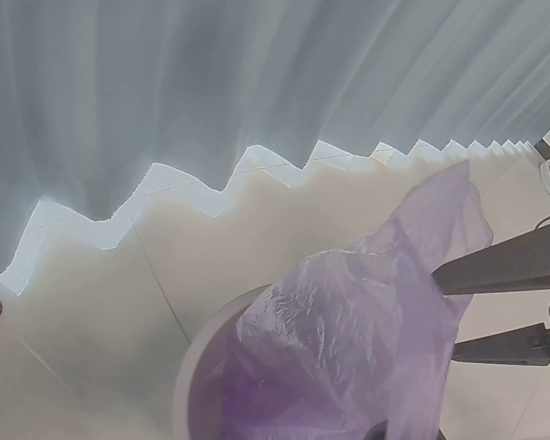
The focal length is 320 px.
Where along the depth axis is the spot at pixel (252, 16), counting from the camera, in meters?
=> 0.354 meters
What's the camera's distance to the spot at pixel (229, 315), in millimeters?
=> 229 millimeters
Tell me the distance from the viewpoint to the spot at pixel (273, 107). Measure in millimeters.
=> 599 millimeters
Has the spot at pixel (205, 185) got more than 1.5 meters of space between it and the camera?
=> no
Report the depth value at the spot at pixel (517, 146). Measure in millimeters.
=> 1272 millimeters
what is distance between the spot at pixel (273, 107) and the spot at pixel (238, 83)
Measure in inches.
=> 7.1 inches
